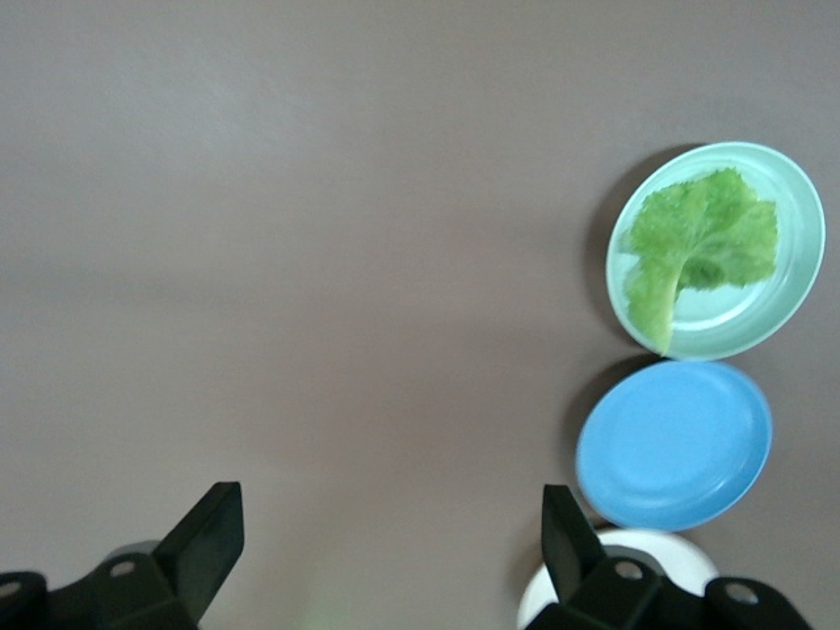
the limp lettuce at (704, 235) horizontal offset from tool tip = 10.3 inches to the right
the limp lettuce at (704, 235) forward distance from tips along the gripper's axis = 11.9 inches
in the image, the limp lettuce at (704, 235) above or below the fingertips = above
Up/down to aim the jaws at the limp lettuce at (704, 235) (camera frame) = up
